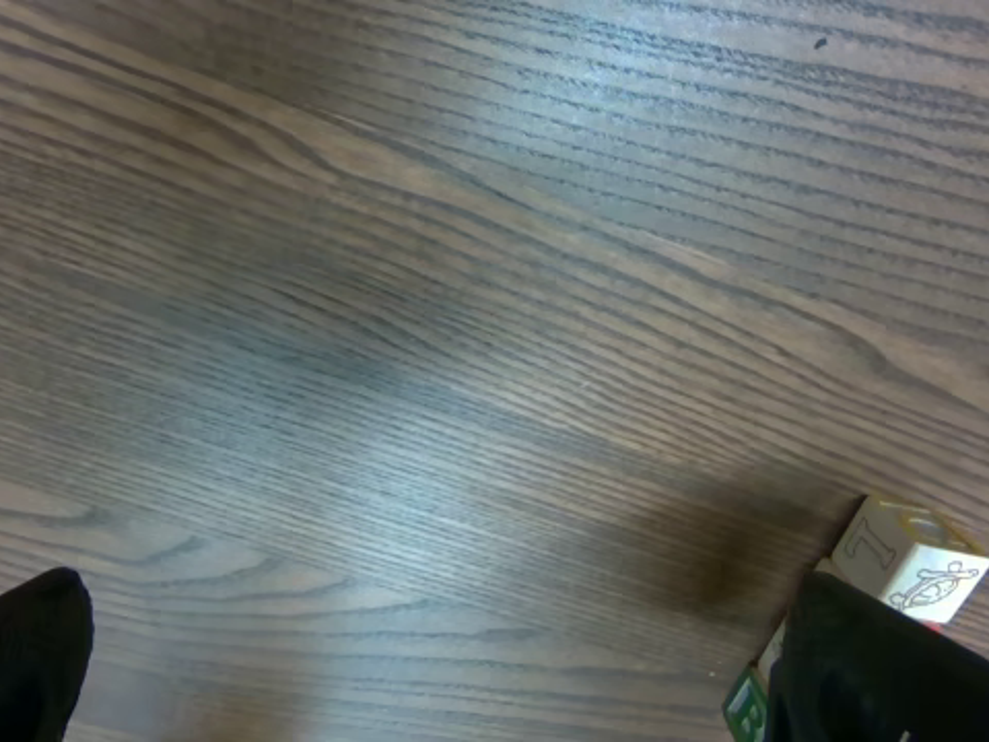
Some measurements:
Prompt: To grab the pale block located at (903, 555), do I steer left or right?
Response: Right, judging by the image.

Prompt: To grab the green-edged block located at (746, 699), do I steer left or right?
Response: Right, judging by the image.

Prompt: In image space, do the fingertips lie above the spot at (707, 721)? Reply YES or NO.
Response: YES.

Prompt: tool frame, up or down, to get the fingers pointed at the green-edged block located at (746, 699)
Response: You'd move down.

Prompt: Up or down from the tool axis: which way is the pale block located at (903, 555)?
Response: Move the gripper down.

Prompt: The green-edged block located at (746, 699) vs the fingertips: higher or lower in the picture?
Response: In the picture, the green-edged block located at (746, 699) appears lower than the fingertips.

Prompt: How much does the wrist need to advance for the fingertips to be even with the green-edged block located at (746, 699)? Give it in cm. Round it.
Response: 12 cm in the pointing direction.

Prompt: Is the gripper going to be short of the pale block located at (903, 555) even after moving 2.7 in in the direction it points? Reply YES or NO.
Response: YES

